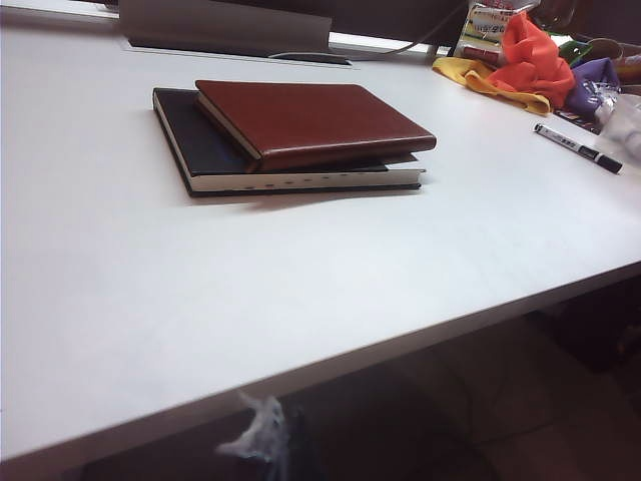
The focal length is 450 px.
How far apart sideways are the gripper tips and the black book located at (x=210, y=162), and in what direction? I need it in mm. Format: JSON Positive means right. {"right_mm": -93}
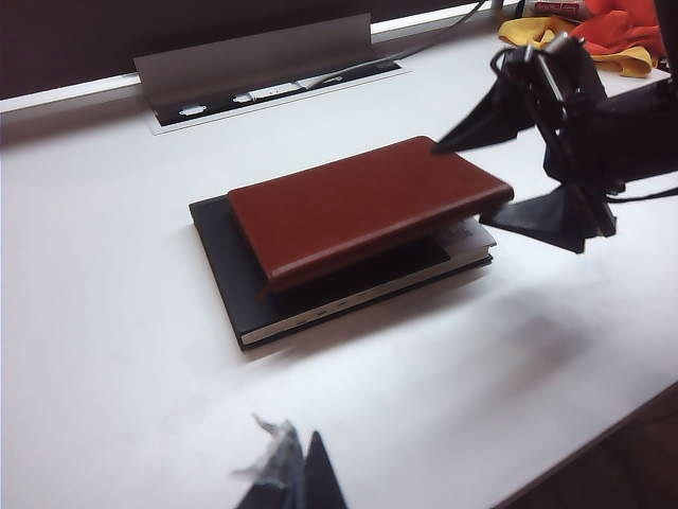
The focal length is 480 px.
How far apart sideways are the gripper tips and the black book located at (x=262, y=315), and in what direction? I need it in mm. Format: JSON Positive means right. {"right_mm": -61}
